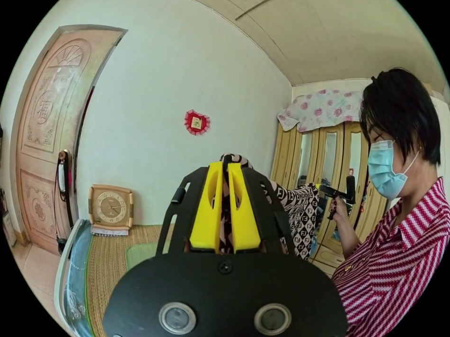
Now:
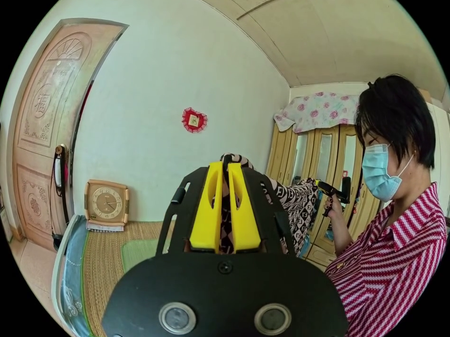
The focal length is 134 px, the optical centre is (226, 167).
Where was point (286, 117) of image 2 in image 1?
[290, 116]
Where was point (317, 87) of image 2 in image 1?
[319, 84]
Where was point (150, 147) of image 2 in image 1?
[153, 150]
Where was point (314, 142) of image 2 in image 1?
[319, 141]
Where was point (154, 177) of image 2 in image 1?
[158, 181]
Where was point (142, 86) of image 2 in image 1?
[143, 90]
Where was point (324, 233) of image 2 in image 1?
[332, 233]
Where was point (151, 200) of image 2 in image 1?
[155, 204]
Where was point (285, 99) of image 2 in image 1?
[287, 98]
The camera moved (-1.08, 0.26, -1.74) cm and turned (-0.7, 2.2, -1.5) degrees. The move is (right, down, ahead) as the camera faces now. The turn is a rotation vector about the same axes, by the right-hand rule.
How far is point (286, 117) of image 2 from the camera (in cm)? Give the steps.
In image 1: (290, 116)
Lens distortion: too large to triangulate
Depth by eye ≈ 230.3 cm
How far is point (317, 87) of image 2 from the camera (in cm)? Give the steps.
In image 1: (319, 84)
Lens distortion: too large to triangulate
Depth by eye ≈ 260.9 cm
